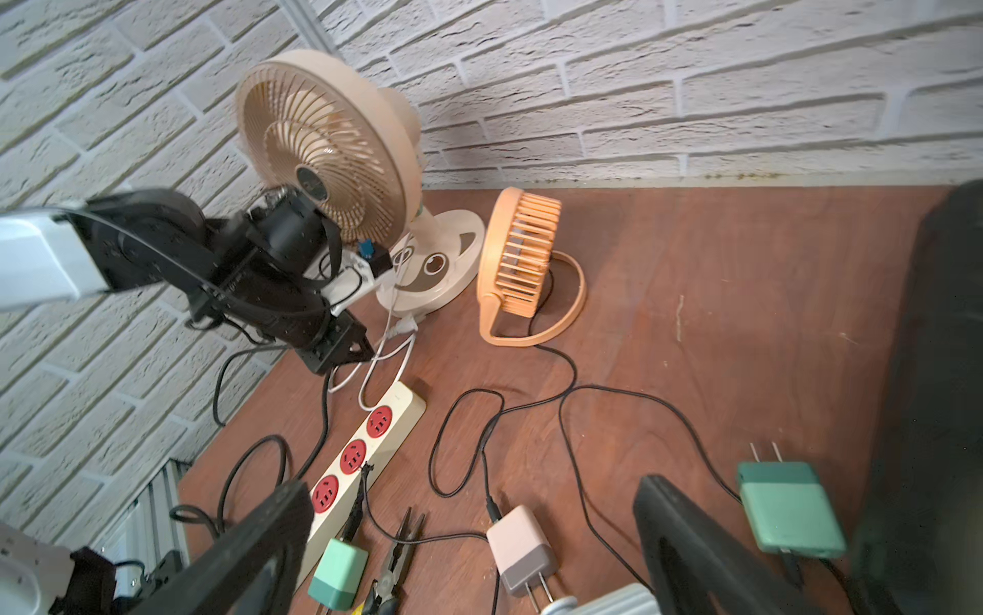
How far forward, along the gripper's axis, is the long cream power strip from the tips of the jaws? No need to be exact.
Answer: 228 mm
Can you see if the long cream power strip is left of the fingertips?
Answer: yes
What distance lies between the beige round desk fan at x=329, y=131 and the tips of the gripper? No need to be exact.
Answer: 387 mm
